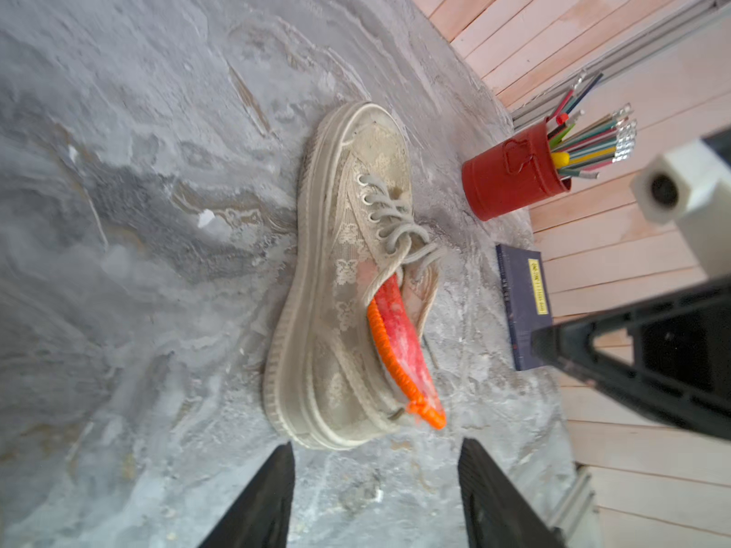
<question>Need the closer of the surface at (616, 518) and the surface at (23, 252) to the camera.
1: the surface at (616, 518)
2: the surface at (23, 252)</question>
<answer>2</answer>
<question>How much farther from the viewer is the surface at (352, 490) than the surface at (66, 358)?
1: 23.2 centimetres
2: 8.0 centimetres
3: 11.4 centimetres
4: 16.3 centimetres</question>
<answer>2</answer>
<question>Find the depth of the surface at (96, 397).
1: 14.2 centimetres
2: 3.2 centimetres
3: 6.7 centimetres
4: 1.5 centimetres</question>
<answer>1</answer>
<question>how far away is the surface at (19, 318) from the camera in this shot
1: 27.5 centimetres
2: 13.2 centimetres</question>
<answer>2</answer>
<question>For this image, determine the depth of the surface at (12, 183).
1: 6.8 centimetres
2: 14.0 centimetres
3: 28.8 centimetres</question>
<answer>2</answer>
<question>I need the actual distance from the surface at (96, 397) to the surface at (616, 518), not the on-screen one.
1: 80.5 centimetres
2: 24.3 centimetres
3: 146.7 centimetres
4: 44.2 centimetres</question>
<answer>1</answer>
